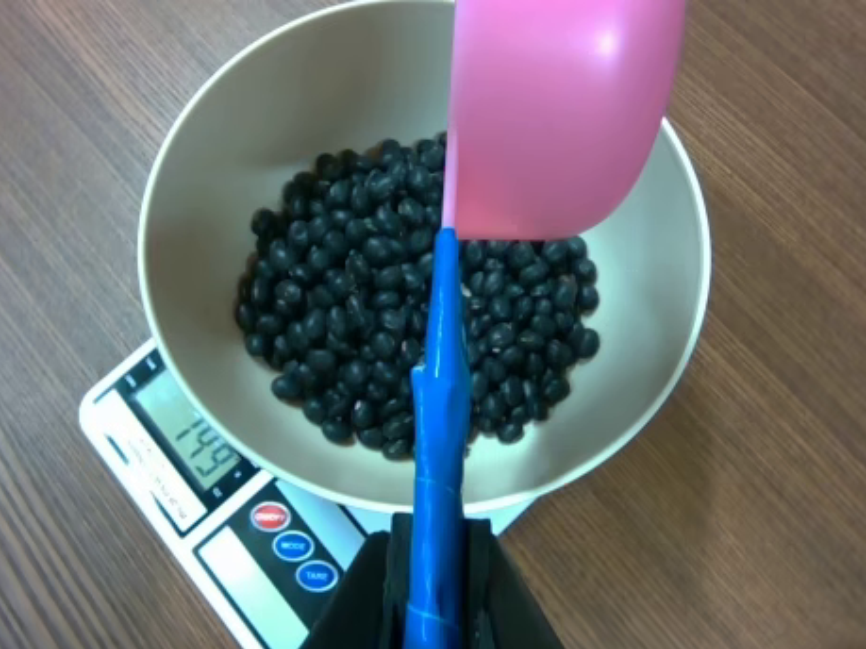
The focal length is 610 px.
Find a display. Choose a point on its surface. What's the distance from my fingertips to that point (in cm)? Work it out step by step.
Where the fingertips would meet: at (435, 563), depth ~ 9.5 cm
Display: at (206, 453), depth ~ 24.3 cm
Forward = object depth - fingertip depth = 24.3 - 9.5 = 14.8 cm
Right of the fingertips ~ -9.1 cm
Down from the fingertips ~ 1.1 cm
Distance = sqrt(forward**2 + right**2 + down**2) = sqrt(14.8**2 + (-9.1)**2 + 1.1**2) = 17.4 cm
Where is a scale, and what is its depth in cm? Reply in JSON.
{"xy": [265, 540], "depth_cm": 23.2}
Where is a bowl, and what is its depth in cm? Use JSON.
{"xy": [336, 85], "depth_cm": 22.2}
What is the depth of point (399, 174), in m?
0.227
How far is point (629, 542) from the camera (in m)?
0.254
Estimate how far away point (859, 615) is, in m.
0.248
